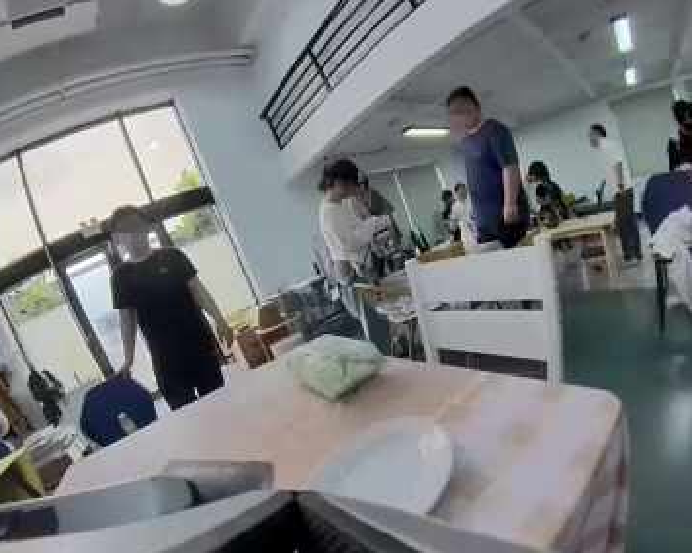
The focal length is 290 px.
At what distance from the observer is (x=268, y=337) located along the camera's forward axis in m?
3.34

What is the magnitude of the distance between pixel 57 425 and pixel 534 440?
4246 millimetres

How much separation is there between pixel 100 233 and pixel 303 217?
301.5 centimetres

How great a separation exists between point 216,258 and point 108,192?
1.83 meters

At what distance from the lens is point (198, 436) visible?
0.40 m

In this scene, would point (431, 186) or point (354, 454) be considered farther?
point (431, 186)

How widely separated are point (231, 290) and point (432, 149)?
14.761 ft

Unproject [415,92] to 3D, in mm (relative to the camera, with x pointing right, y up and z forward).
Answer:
(871, 2231, 3463)

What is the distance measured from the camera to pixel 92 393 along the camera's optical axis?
1144 mm

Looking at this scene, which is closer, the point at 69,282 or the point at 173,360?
the point at 173,360

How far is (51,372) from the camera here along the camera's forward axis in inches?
100.51

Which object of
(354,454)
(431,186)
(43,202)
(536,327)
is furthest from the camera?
(431,186)

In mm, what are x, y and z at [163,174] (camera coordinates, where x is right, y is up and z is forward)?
(-2588, 1602, 3843)

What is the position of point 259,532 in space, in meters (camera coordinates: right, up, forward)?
(-0.023, -0.074, 0.063)

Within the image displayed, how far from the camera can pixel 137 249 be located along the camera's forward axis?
141.1cm

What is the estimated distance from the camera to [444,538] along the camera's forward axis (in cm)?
5.7

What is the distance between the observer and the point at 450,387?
0.35 meters

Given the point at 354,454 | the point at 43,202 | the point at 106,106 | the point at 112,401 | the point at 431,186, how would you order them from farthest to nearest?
the point at 431,186 → the point at 106,106 → the point at 43,202 → the point at 112,401 → the point at 354,454

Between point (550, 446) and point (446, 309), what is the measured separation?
53.3 centimetres

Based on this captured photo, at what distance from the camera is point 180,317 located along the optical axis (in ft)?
4.81

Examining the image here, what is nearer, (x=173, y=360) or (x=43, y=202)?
(x=173, y=360)

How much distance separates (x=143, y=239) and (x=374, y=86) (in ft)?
9.28

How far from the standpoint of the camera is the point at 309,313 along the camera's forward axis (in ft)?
11.45
